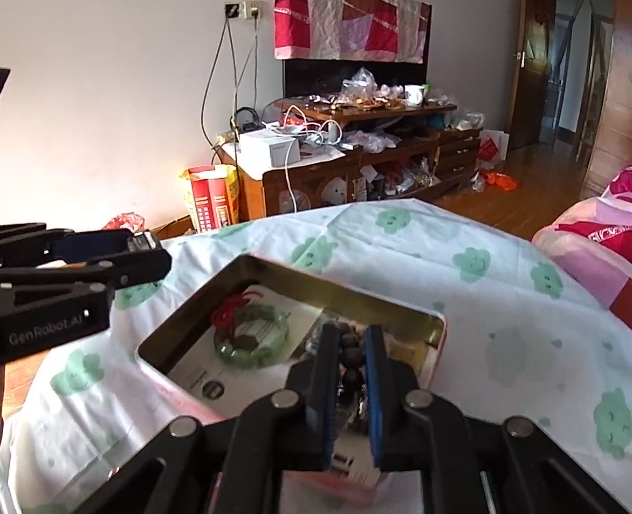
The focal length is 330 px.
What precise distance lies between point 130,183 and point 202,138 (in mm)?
382

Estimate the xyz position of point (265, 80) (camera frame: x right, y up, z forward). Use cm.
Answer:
(-24.7, 79.7, 133.8)

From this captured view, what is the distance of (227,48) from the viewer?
46.46 inches

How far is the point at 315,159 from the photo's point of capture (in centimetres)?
116.4

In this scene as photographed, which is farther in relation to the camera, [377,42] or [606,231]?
[377,42]

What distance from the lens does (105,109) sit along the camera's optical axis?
1057 millimetres

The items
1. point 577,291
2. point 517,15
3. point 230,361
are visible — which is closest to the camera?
point 230,361

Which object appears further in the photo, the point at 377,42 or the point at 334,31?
the point at 377,42

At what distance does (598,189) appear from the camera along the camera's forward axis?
6.572ft

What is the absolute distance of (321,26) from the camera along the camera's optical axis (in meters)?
1.166

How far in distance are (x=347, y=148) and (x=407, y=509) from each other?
123.9 centimetres

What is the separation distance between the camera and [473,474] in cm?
4.9

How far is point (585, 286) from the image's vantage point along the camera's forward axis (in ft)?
1.240

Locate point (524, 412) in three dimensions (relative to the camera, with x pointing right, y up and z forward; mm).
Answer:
(160, -124, 200)

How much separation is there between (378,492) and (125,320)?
264 millimetres

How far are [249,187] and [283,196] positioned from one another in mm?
164

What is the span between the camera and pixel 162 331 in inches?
9.32

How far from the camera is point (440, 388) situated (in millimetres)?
232

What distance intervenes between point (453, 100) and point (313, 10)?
1.323m

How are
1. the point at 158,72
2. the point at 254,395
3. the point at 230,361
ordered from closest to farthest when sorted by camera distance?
the point at 254,395 < the point at 230,361 < the point at 158,72

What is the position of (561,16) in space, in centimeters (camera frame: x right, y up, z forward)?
(284.9, 290.2, 229.8)

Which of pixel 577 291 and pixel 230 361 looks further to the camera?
pixel 577 291

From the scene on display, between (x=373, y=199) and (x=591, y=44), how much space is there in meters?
4.177
